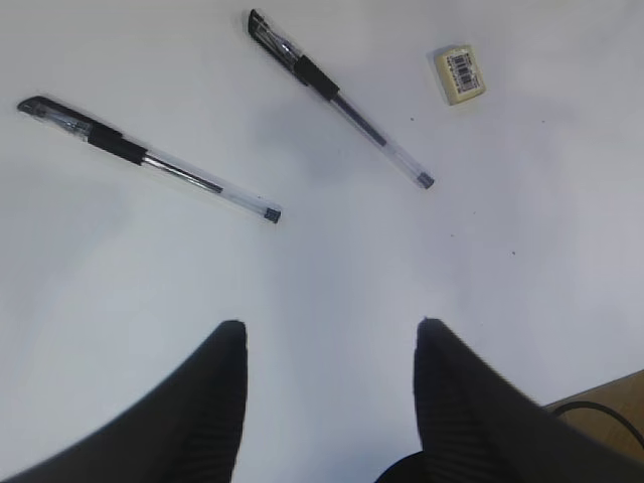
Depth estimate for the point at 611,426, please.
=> 36.3cm
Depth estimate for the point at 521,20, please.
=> 33.6cm
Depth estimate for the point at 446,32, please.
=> 32.4cm
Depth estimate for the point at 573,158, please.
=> 34.2cm
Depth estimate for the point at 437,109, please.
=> 32.1cm
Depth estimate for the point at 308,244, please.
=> 30.1cm
